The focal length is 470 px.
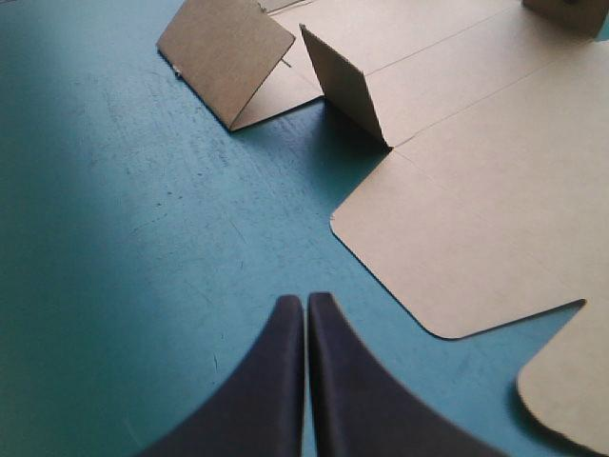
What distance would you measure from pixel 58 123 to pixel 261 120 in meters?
0.184

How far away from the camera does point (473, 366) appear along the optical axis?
0.910 feet

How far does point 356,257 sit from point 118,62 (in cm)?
35.0

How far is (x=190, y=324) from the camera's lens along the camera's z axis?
0.294 meters

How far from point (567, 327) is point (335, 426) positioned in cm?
28.4

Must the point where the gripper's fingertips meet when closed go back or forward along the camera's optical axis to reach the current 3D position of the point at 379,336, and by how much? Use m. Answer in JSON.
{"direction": "forward", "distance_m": 0.169}

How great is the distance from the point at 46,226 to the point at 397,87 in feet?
1.119

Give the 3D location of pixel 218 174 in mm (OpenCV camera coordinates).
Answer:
(-68, -25, 389)

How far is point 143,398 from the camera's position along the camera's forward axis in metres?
0.263

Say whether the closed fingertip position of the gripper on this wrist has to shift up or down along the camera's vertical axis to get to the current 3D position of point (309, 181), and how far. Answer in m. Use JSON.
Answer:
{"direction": "up", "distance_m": 0.051}

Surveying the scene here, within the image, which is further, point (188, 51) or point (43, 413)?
point (188, 51)

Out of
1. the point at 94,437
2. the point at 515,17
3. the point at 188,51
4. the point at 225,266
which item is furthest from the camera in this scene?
the point at 515,17

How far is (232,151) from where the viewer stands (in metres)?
0.409

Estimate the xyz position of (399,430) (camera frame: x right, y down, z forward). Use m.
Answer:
(0.013, 0.030, 0.063)

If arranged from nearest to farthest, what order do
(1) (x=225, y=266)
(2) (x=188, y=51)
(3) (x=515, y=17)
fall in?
(1) (x=225, y=266) < (2) (x=188, y=51) < (3) (x=515, y=17)

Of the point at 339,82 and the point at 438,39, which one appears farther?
the point at 438,39

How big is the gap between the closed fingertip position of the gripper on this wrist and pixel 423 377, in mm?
180

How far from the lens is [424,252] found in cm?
33.4

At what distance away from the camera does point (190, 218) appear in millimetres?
354

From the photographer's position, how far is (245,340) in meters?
0.287

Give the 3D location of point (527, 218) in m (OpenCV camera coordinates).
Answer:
(0.171, 0.010, 0.357)

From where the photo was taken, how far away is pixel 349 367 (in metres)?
0.082

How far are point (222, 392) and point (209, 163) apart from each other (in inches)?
13.19

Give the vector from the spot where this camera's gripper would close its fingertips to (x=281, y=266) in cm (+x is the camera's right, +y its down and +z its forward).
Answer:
(-1.5, 1.1, 20.5)

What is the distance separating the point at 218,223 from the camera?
352 millimetres

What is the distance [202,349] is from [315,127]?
230mm

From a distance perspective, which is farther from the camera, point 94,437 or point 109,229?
point 109,229
